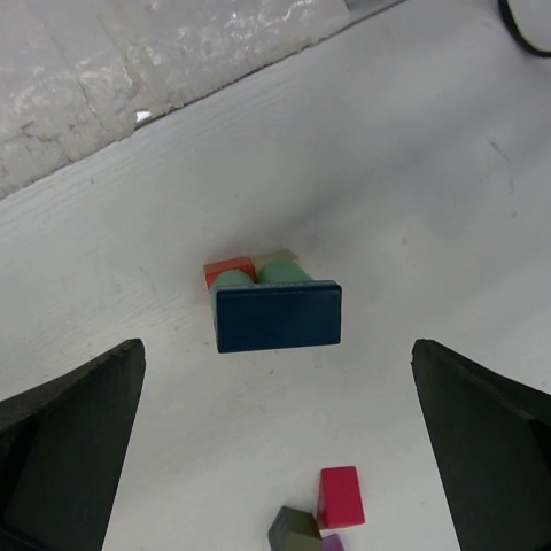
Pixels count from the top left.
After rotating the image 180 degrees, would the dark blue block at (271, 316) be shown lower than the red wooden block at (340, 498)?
yes
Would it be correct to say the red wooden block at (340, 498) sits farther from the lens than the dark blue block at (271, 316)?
yes
